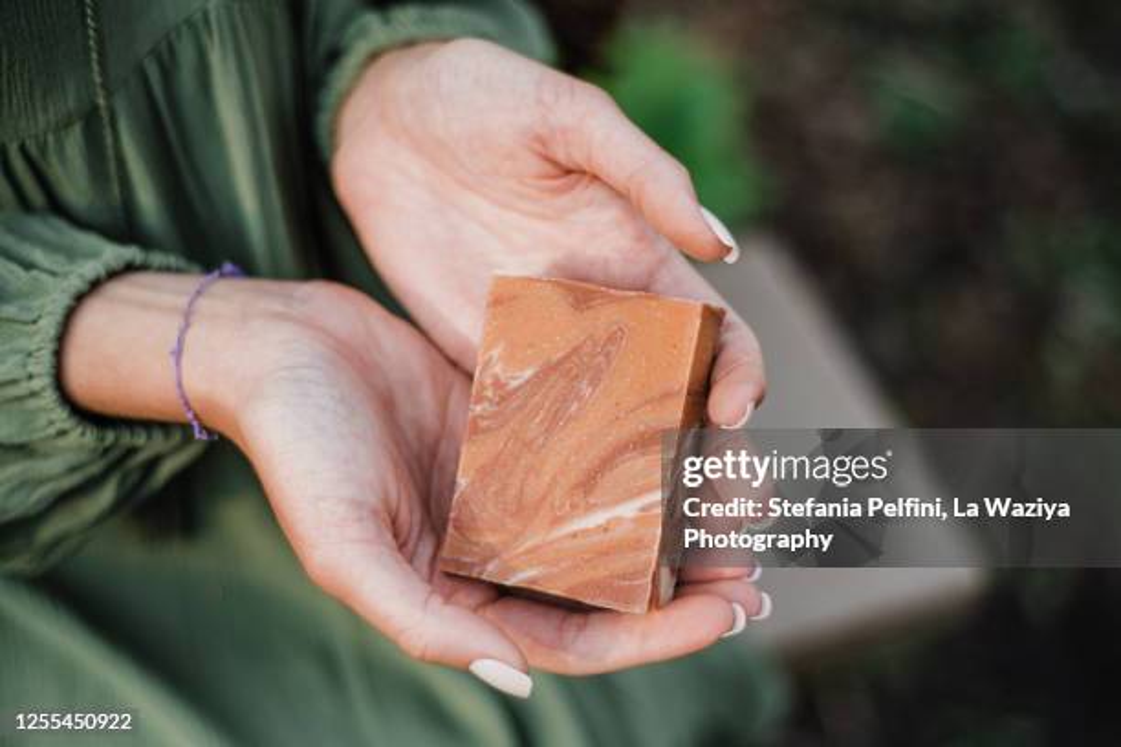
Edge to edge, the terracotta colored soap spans 5.4 cm.
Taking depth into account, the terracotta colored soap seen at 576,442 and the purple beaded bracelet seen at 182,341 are 11.2 cm apart.
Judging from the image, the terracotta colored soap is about 8.6 cm long.
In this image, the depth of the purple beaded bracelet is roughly 50.1 cm.
